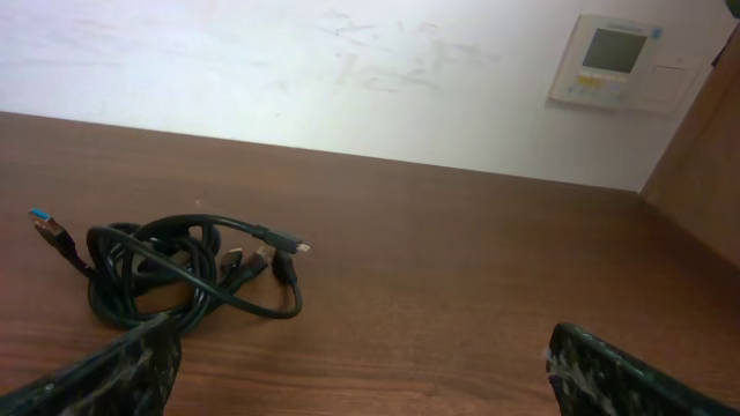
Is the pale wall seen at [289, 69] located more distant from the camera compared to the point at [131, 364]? Yep
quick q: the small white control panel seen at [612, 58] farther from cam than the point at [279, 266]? Yep
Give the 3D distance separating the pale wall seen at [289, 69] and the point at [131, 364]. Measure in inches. ~21.3 inches
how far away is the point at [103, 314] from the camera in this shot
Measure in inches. ~10.6 inches
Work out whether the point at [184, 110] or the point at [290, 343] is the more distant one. The point at [184, 110]
